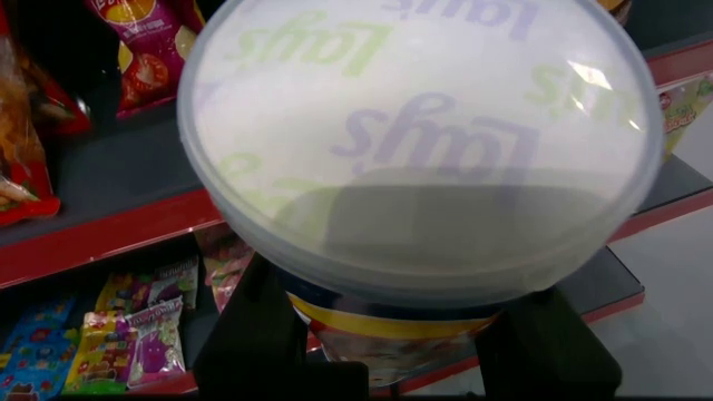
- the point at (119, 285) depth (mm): 783
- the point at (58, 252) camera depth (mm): 356
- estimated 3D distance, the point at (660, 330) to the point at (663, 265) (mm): 235
